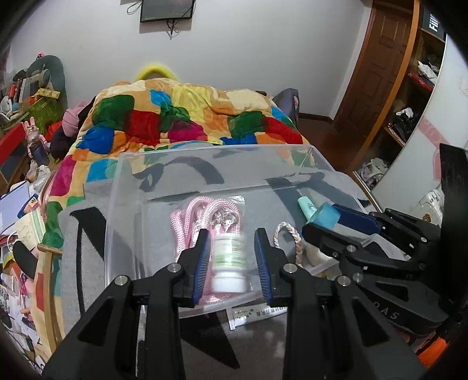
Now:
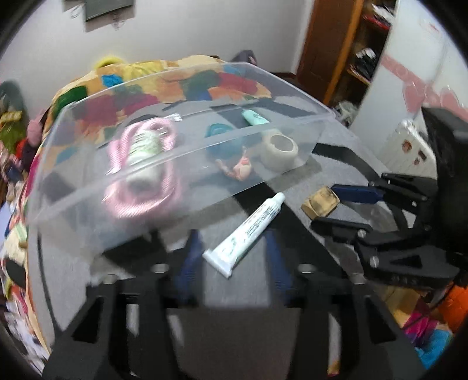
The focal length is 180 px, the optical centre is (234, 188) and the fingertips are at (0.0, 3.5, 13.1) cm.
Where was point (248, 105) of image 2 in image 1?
[301, 184]
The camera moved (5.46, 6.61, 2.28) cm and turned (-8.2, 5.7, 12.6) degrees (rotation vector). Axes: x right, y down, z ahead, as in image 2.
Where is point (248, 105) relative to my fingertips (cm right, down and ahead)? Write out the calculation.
Same point in image 1: (301, 184)
Lens distortion: too large to triangulate
Depth ~ 26.2 cm
Right of the camera ~ 2.2 cm
Down from the camera ~ -13.1 cm
Offset = (right, down, depth) - fingertips = (2.2, -13.1, 26.2) - (0.0, 3.5, 13.1) = (2.2, -16.6, 13.1) cm
Between the fingers? no
